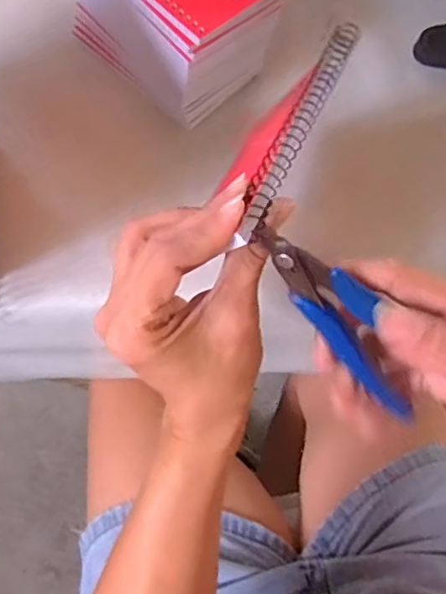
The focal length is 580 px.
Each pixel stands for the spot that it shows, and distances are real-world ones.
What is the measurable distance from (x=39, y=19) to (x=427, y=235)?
0.342 metres

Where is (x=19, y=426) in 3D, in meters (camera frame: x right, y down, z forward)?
(-0.374, 0.232, 1.076)

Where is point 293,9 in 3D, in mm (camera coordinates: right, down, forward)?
(60, -246, 477)

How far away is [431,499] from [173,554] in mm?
277

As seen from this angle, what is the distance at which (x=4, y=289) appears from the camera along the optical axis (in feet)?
1.209

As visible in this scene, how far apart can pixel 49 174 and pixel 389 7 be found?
318 millimetres

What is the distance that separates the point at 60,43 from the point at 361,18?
0.251 meters

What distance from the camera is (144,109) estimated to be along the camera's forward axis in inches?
16.48

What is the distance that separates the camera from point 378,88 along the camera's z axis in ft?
1.457

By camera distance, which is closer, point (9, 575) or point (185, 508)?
point (185, 508)

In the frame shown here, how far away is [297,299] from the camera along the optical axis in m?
0.265

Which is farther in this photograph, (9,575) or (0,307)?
(9,575)

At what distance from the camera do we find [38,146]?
1.311 ft

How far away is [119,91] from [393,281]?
0.268m

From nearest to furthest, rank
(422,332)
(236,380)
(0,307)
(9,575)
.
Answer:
1. (422,332)
2. (236,380)
3. (0,307)
4. (9,575)

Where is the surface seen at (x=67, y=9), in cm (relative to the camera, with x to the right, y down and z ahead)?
(-12.7, -23.5, 43.9)

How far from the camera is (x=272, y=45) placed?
46.9 cm

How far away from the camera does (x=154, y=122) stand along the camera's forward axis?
41.8 centimetres

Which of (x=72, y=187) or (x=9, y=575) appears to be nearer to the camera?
(x=72, y=187)

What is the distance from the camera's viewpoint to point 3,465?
1.058 meters

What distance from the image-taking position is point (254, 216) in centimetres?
24.4

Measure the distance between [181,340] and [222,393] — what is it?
0.119 feet

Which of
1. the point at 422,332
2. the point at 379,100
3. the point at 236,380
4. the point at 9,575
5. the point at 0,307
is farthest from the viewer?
the point at 9,575
